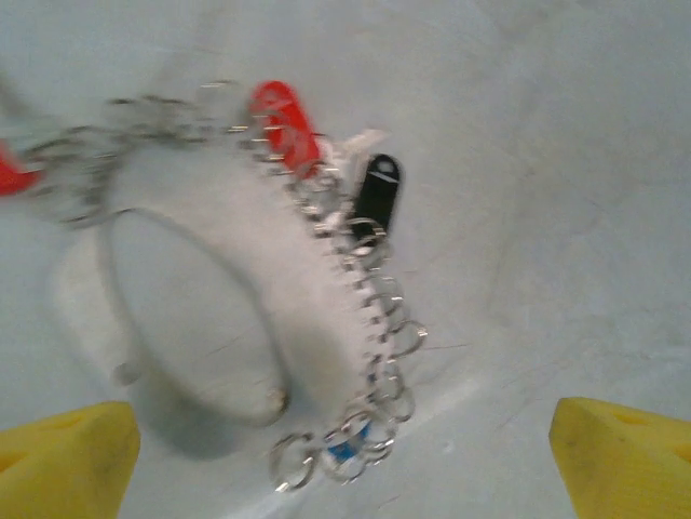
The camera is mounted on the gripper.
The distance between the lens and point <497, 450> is 231 mm.
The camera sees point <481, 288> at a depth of 233 mm.
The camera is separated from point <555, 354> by 245 mm.
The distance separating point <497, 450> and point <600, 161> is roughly 185 mm.
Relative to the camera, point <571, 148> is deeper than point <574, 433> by 171 mm.
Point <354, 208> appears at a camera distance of 214 mm.
